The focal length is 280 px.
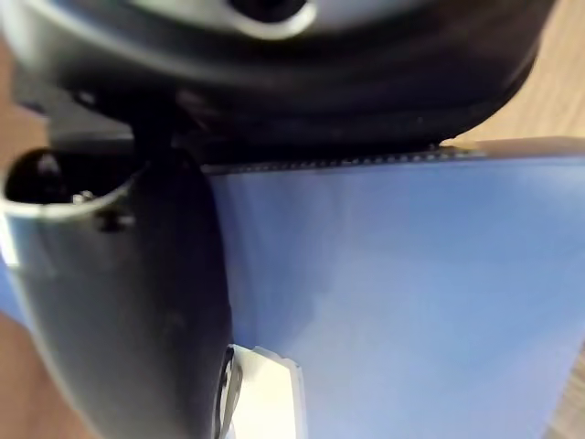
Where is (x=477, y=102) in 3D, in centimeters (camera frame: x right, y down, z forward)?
(3.6, -2.4, 5.6)

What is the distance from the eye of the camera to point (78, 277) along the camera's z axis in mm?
64

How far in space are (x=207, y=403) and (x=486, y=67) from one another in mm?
118

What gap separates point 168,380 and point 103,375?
0.66 inches

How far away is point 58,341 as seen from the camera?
7.1cm

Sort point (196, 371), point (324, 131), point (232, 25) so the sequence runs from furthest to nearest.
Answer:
point (196, 371) → point (324, 131) → point (232, 25)

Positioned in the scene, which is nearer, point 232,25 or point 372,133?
point 232,25

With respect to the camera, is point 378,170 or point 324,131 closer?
point 324,131

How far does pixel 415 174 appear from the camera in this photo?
9.5 centimetres

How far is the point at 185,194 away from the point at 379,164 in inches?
2.44

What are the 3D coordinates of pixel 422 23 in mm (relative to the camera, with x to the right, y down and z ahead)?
(18, -29, 41)

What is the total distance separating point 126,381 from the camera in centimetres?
7.4

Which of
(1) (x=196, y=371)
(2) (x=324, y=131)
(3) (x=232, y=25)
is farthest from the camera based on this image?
(1) (x=196, y=371)

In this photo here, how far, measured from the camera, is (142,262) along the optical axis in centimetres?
6.2

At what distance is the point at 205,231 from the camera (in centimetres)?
7.8

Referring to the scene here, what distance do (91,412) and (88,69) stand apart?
87 millimetres

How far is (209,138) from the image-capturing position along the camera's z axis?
0.064 meters

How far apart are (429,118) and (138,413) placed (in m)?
0.109

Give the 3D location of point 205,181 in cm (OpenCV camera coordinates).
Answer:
(-2.5, -1.1, 7.5)

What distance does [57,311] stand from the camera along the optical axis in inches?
2.65

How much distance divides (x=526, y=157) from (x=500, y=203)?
1.3cm

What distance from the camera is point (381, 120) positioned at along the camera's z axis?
6.1 centimetres

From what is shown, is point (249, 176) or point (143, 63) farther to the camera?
point (249, 176)
